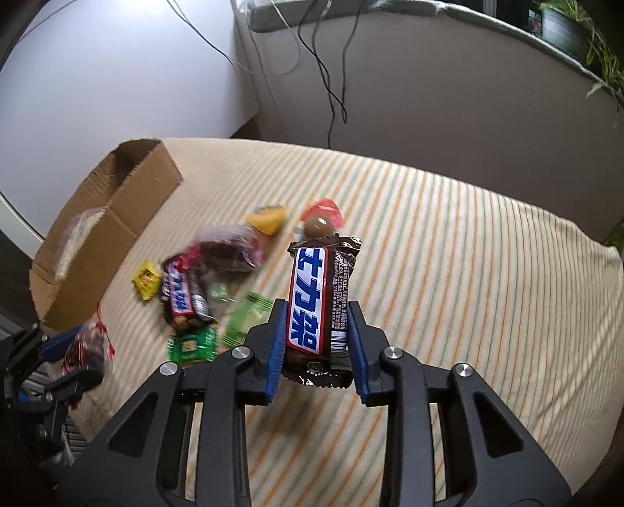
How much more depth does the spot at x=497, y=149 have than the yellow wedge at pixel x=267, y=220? ~20.4 centimetres
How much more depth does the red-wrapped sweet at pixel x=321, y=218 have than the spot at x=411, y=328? ~4.1 centimetres
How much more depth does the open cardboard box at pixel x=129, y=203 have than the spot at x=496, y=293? ~5.4 centimetres
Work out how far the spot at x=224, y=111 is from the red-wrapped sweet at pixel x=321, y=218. ~50.4 centimetres
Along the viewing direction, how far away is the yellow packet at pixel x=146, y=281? ~18.7 centimetres
